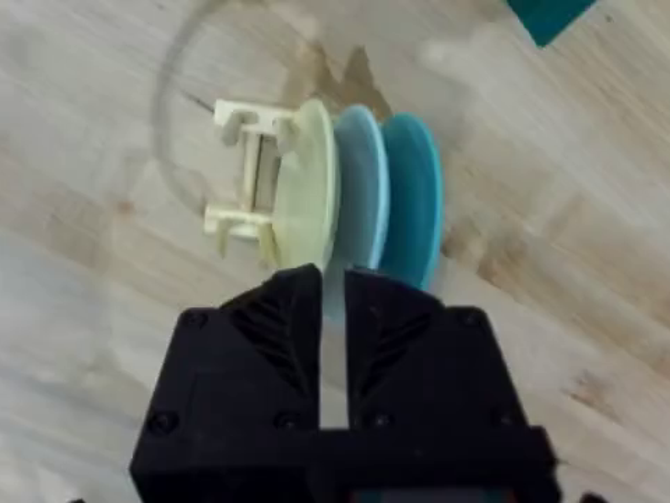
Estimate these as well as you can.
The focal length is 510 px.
Is the surface at (637, 350) nearer to the point the photo was taken from than the surface at (16, 134)? (Y/N)
N
How far is the light blue plate at pixel (359, 182) from me, looking through this camera?
It's roughly 9.3 inches from the lens.
What's the camera's distance to the darker teal plate at pixel (415, 189)?
The depth is 9.4 inches.
How far does the surface at (651, 384) lie from the point of view of this shot?
17.1 inches, roughly.
